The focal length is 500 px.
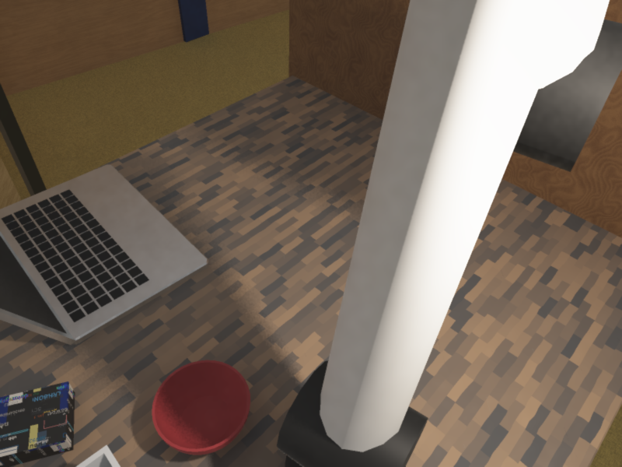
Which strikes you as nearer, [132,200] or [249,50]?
[132,200]

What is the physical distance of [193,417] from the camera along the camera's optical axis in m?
0.588

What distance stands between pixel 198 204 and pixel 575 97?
65.6 cm

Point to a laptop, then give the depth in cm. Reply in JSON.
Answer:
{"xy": [87, 256], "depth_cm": 74.7}

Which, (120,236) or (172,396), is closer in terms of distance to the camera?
(172,396)

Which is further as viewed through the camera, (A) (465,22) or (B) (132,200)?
(B) (132,200)

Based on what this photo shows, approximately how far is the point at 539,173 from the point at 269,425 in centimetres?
62.5

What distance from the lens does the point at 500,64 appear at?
0.227 metres

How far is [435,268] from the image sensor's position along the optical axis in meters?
0.301

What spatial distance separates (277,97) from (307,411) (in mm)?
816

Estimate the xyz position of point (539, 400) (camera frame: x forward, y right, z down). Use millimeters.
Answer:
(623, 283, 206)

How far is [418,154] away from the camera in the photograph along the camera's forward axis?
263mm

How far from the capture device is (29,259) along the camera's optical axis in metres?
0.739

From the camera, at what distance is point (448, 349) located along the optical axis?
67.0cm

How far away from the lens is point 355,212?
85.5 centimetres

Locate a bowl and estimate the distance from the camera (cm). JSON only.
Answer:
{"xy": [201, 407], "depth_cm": 59.7}

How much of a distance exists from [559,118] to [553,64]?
1.37 inches

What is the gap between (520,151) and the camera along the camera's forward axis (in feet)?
1.163

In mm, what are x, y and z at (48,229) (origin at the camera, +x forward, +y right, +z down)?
(785, -409, -7)
